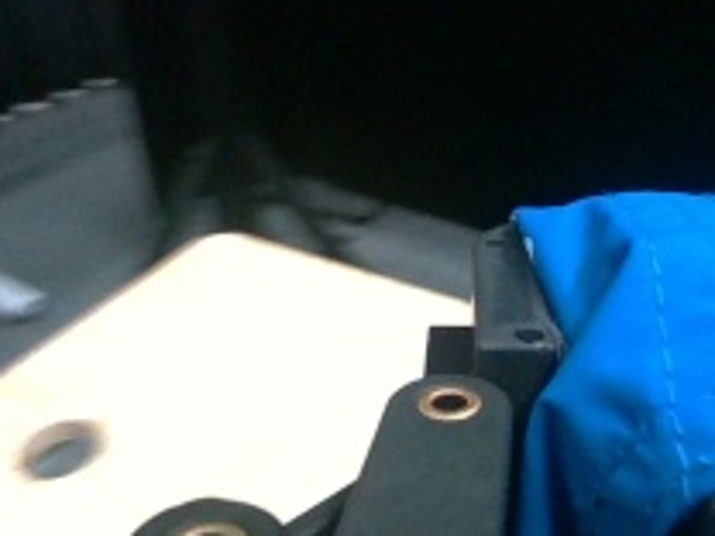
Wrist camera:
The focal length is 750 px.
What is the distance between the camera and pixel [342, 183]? Measured from the camera, pixel [342, 183] is 1.897 m away.
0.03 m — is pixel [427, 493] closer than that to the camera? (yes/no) no
